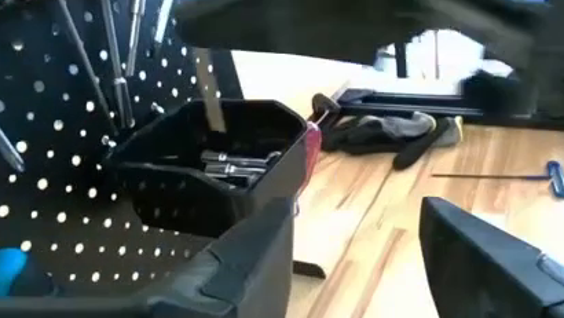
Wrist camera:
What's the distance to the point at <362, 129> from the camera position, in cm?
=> 73.4 cm.
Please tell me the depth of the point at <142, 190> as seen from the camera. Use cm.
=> 28.4 cm.
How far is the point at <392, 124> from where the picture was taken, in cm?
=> 73.7 cm.
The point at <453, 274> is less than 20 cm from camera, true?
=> Yes.
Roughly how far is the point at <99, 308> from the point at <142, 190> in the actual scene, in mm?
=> 257 mm.
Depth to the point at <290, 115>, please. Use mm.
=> 316 mm.
